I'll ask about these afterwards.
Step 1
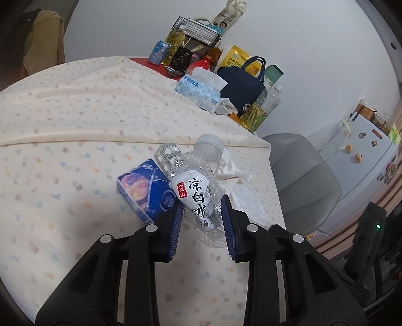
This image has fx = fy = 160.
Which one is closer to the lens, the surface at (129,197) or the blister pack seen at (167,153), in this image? The surface at (129,197)
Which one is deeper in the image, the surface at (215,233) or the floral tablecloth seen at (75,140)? The floral tablecloth seen at (75,140)
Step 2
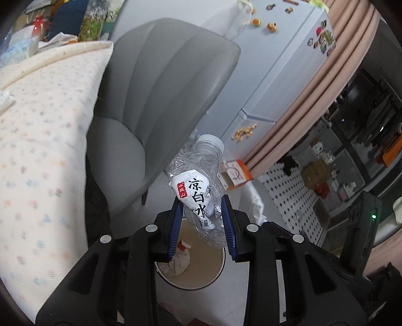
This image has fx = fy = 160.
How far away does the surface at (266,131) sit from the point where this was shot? 113.7cm
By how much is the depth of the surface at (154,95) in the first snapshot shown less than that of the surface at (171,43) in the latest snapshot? 7.6cm
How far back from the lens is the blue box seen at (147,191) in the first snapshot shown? 15.1cm
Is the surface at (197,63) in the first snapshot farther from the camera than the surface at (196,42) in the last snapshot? Yes
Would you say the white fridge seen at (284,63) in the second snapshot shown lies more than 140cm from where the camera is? No
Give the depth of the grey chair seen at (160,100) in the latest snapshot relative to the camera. 45.0cm
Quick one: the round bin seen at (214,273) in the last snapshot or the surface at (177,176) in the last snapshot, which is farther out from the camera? The round bin seen at (214,273) in the last snapshot
